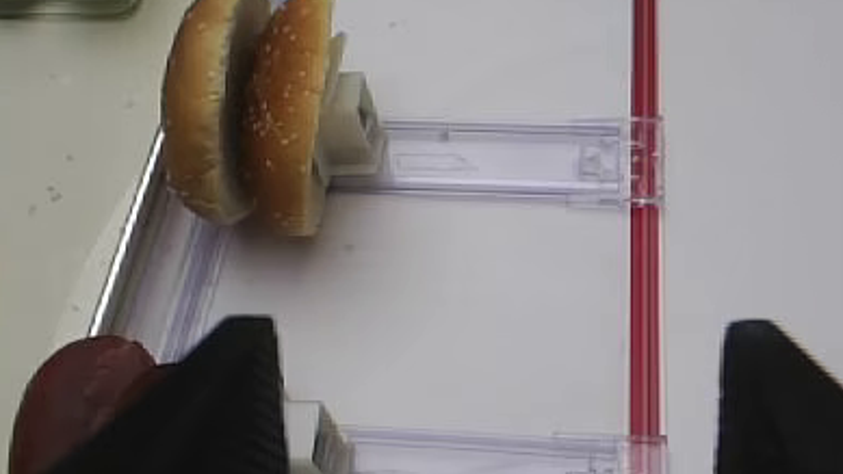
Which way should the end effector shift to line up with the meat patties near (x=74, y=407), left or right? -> Left
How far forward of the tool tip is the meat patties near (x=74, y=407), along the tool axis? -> 14.7 cm
